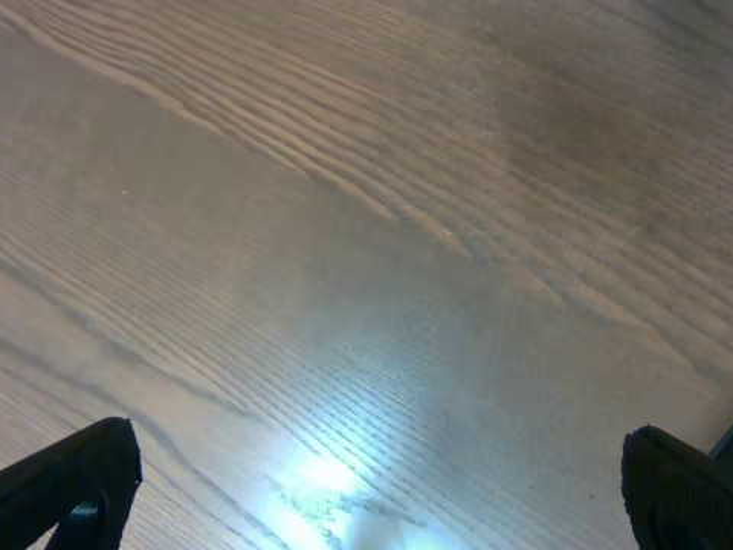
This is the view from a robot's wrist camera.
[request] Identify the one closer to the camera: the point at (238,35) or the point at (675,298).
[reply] point at (675,298)
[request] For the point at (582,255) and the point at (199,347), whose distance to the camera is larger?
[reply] point at (199,347)
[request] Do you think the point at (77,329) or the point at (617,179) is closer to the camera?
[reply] point at (617,179)
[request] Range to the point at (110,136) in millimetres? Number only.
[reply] 423
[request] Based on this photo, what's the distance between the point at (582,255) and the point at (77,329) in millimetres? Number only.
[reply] 406
